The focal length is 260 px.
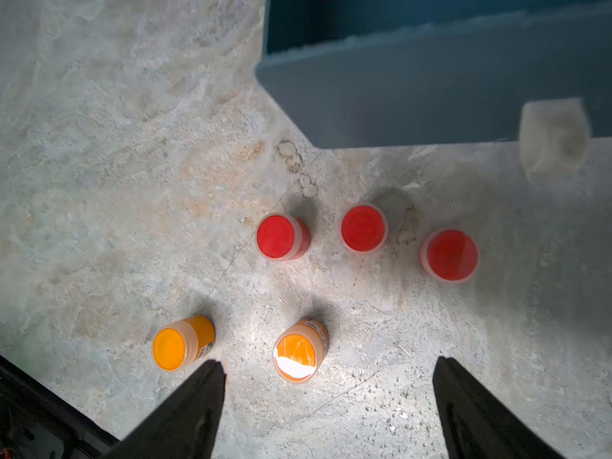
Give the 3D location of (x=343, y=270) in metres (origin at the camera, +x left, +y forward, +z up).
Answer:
(-0.031, 0.204, -0.030)

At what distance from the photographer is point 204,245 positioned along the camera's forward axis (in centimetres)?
24.3

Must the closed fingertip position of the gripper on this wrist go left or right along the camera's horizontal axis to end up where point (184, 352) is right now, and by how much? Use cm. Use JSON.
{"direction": "left", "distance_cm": 9.8}

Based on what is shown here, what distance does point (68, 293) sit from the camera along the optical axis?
0.29 m

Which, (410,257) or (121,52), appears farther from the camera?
(121,52)

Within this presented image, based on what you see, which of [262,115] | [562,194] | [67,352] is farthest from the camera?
[67,352]

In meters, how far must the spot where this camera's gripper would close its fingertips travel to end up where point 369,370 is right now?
0.12

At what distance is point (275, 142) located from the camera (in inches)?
9.05

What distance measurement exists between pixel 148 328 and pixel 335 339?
0.18m

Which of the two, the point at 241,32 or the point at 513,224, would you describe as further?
the point at 241,32

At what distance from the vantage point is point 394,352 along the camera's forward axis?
0.19m

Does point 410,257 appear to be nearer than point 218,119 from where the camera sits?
Yes

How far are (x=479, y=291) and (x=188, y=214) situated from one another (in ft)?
0.82

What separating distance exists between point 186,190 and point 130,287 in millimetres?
104

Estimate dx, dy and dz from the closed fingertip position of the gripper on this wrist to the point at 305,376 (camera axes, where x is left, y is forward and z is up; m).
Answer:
(0.007, 0.076, -0.040)

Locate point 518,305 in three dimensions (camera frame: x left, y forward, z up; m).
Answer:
(-0.146, 0.166, -0.048)

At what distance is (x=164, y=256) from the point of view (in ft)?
0.84

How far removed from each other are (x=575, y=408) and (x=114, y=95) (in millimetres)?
469

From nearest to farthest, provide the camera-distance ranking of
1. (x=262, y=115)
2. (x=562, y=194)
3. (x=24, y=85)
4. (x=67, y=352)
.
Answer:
(x=562, y=194) < (x=262, y=115) < (x=67, y=352) < (x=24, y=85)

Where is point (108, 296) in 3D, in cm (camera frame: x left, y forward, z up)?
(19.5, 27.1, -6.2)

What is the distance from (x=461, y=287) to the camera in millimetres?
178

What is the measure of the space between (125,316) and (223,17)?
0.29m

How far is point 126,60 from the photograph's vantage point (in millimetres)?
290

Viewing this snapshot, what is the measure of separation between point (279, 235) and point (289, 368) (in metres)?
0.08

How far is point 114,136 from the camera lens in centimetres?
28.6

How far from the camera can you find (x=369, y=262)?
0.20 metres

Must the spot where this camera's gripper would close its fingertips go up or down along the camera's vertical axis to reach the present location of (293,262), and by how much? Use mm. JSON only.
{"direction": "up", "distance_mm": 24}
